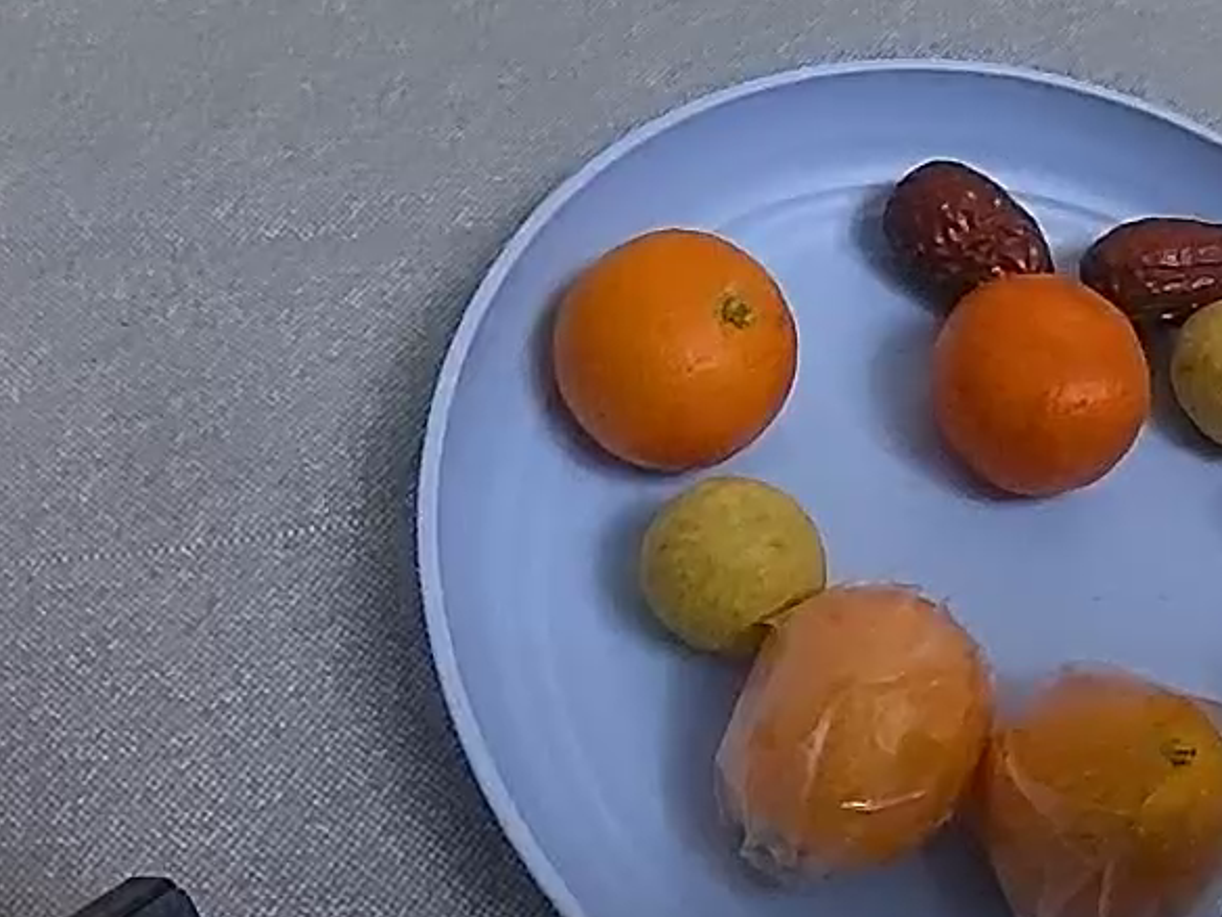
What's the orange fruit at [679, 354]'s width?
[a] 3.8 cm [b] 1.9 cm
a
